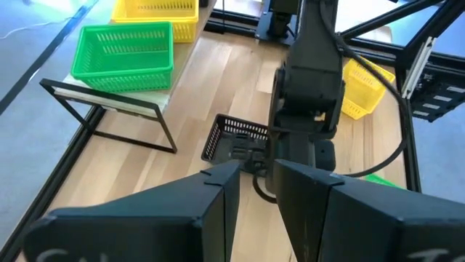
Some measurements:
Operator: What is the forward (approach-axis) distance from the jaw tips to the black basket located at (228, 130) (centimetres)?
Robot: ~42.2 centimetres
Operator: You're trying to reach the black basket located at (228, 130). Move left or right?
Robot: left
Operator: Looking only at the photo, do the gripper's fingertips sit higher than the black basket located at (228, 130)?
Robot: no
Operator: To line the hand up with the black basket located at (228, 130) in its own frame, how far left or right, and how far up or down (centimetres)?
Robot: left: 2.6 centimetres / down: 12.8 centimetres
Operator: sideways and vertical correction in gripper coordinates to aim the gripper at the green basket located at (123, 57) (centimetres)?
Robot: left: 21.8 centimetres / up: 3.7 centimetres
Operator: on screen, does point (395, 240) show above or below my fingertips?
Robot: below
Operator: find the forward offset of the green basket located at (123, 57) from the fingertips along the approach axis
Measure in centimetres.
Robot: ~36.0 centimetres
